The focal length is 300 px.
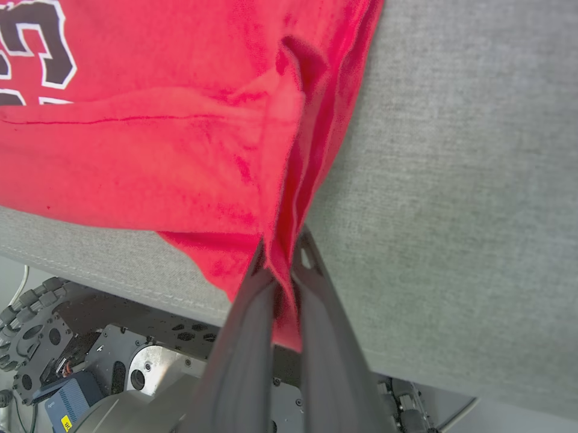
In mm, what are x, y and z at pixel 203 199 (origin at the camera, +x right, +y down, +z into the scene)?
(-37, -7, 127)

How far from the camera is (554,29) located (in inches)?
3.53

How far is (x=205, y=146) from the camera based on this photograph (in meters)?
0.12

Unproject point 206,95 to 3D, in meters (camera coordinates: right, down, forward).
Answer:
(-0.034, -0.049, 0.118)

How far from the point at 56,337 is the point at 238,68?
52.0cm

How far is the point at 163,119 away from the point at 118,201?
0.05 meters

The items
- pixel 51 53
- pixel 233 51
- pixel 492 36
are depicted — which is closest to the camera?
pixel 492 36

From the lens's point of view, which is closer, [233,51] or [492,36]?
[492,36]

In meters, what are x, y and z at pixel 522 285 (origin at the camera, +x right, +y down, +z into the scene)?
(0.082, 0.024, 0.102)

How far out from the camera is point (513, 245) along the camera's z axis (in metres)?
0.10

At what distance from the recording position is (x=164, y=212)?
13.4cm

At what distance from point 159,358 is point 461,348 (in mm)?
396

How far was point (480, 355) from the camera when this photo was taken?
113 millimetres

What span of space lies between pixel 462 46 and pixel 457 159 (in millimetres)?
38

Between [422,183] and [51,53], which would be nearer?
[422,183]

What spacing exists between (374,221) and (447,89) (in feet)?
0.17

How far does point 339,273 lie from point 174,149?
88mm

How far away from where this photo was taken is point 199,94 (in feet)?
0.39

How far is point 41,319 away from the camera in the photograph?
0.44 m

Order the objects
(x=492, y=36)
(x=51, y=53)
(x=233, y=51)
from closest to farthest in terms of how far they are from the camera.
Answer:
1. (x=492, y=36)
2. (x=233, y=51)
3. (x=51, y=53)

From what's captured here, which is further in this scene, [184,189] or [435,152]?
[184,189]

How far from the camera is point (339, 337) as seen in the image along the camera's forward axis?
0.210 feet

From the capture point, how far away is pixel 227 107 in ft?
0.38
